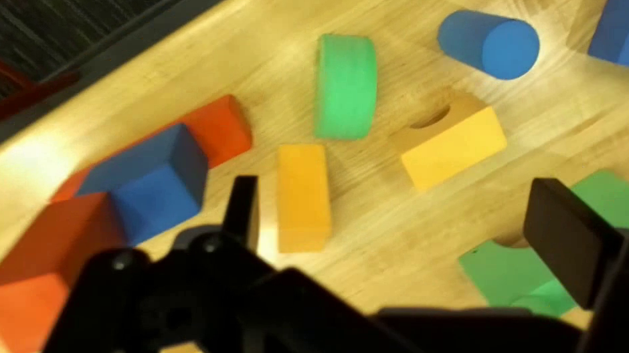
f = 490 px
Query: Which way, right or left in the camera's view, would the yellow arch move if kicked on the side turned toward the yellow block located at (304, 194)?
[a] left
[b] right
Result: b
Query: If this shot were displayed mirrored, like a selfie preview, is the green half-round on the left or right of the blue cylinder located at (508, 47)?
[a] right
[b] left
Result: a
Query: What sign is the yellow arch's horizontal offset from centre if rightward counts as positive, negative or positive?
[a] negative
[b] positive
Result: b
